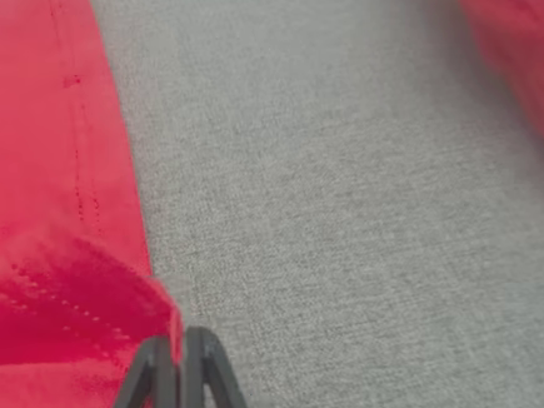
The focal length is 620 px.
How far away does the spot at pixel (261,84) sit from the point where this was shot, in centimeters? 22
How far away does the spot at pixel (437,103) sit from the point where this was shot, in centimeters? 21
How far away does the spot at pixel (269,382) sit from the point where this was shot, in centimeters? 14
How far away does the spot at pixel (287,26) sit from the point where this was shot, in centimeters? 25
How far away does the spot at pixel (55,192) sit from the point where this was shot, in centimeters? 18
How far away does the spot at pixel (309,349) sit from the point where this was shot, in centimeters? 15
